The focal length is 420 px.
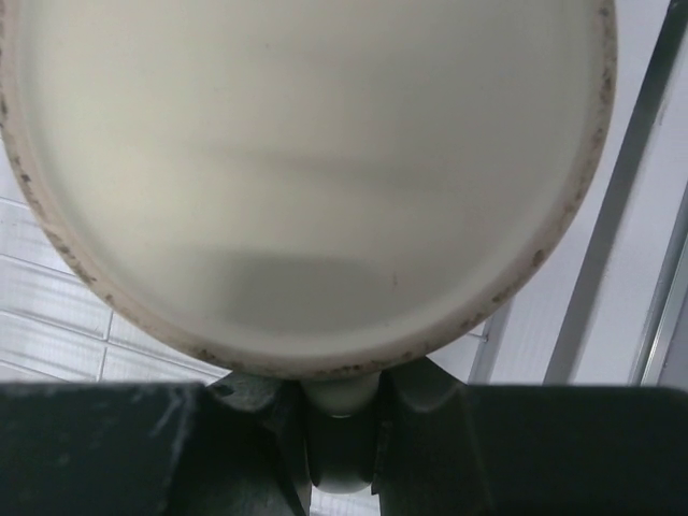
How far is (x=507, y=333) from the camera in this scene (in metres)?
0.222

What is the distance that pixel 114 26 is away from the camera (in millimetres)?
66

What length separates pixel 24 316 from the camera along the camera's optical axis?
24.6 cm

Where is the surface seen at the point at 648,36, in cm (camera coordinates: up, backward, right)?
(11.0, -20.2, 14.8)

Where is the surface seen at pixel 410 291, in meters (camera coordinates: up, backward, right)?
(-0.005, -0.070, 0.011)

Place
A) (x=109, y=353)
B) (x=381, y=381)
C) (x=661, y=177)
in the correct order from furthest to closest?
(x=109, y=353)
(x=661, y=177)
(x=381, y=381)

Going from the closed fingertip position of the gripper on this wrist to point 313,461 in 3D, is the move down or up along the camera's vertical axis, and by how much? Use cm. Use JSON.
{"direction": "down", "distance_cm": 2.7}

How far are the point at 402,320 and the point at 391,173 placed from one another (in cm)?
2.4

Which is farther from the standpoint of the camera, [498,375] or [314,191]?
[498,375]

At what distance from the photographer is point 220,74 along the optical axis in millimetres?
67

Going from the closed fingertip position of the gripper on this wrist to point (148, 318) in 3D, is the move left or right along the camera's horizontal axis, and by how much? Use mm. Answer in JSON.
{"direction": "left", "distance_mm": 33}

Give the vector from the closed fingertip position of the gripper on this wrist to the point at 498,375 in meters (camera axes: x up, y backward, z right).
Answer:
(-0.044, -0.076, 0.084)

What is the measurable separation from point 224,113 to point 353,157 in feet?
0.072

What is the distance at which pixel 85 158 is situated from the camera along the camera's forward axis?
6.9cm

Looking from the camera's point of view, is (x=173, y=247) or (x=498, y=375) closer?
(x=173, y=247)

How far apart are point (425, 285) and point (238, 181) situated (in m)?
0.035

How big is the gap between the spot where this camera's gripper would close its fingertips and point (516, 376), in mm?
128

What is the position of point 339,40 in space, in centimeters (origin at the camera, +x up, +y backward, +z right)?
(3.4, -6.5, -0.1)

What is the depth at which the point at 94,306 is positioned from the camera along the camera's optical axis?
24.1 cm

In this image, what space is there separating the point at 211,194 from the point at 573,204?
0.194ft

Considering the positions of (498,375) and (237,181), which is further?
(498,375)

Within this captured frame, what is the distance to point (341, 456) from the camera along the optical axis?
0.091 meters

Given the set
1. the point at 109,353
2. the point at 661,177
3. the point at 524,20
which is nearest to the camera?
the point at 524,20

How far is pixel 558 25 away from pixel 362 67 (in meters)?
0.030

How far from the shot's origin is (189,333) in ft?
0.237

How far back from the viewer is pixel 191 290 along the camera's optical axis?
0.236 ft

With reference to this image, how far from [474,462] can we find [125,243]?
0.064 m
